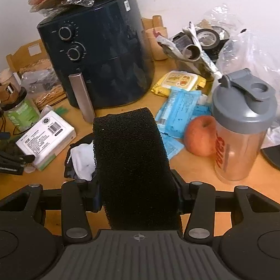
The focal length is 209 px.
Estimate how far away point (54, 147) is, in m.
0.44
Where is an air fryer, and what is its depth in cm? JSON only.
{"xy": [99, 55], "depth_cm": 43.5}
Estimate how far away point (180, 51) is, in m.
0.45
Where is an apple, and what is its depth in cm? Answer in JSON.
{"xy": [199, 136], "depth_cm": 35.5}
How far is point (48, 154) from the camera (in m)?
0.43
